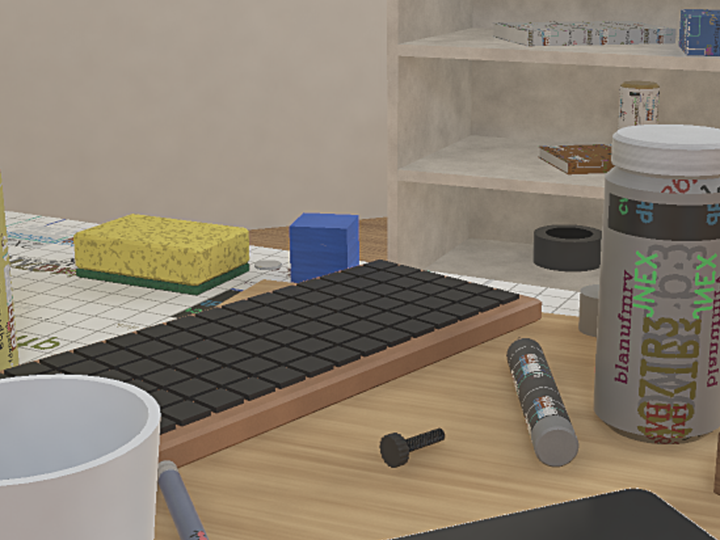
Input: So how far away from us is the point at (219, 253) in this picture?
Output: 754 mm
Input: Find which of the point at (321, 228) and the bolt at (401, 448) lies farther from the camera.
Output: The point at (321, 228)
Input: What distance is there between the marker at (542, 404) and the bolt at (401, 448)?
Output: 69 mm
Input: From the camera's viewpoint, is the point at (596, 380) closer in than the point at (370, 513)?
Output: No
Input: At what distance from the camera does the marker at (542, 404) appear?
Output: 512 mm
